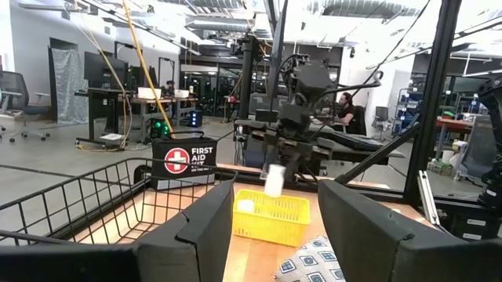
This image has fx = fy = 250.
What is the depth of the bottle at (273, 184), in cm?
48.5
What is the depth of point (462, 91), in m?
4.530
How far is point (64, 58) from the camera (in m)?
4.178
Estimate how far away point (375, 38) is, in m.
4.389
